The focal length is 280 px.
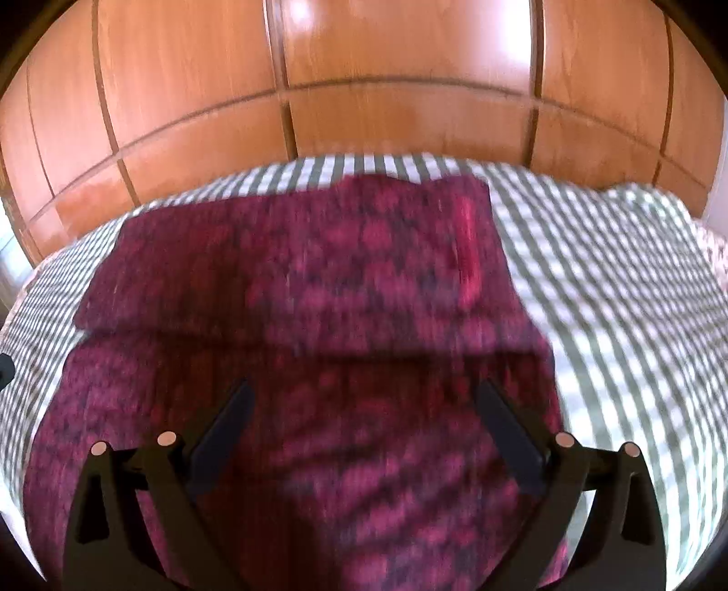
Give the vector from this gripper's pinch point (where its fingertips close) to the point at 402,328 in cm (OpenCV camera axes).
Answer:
(2.1, -2.5, 2.7)

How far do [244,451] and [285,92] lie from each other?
48.4 centimetres

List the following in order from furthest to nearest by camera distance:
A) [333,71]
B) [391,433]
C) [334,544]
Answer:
[333,71] > [391,433] > [334,544]

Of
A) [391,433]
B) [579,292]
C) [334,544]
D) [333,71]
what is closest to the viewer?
[334,544]

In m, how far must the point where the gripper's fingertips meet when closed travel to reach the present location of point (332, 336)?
0.04

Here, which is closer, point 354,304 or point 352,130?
point 354,304

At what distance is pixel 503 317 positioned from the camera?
0.520ft

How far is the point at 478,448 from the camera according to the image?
4.63 inches

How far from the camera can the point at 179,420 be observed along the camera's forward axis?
130mm

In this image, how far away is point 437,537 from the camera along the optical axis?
0.297 feet

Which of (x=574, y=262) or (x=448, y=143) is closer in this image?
(x=574, y=262)

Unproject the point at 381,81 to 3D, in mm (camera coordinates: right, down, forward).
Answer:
(31, -356, 335)

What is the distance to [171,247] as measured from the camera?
0.20 metres

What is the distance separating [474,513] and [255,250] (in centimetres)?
20.8

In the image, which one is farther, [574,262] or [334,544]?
[574,262]

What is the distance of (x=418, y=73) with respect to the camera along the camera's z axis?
32.1 centimetres

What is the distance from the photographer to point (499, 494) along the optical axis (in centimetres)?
10.0

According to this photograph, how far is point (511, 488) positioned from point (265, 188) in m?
0.40

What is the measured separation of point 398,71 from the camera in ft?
1.05

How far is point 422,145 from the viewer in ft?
1.31

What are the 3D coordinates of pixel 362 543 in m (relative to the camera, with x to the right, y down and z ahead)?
(0.000, 0.101, 0.090)

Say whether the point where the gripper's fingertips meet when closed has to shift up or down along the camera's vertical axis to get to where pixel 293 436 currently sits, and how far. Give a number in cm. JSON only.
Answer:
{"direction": "down", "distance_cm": 2.7}

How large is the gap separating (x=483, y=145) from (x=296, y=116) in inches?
12.38

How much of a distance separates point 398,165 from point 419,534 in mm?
399

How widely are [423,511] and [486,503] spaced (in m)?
0.03

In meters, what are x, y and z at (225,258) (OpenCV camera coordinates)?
(-0.100, -0.037, 0.188)

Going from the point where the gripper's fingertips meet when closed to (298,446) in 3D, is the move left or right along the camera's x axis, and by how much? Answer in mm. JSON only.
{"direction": "left", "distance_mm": 32}
